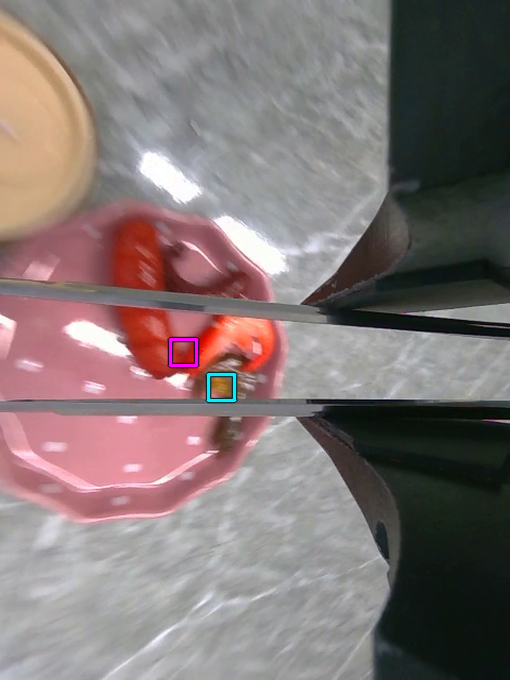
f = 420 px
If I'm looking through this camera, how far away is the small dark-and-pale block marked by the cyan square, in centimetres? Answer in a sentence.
The z-distance from the camera to the small dark-and-pale block marked by the cyan square is 28.9 cm.

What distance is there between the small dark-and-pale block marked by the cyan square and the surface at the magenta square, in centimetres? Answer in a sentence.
Taking depth into account, the small dark-and-pale block marked by the cyan square and the surface at the magenta square are 3.7 cm apart.

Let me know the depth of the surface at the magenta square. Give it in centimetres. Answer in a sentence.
The surface at the magenta square sits 27.6 cm from the camera.

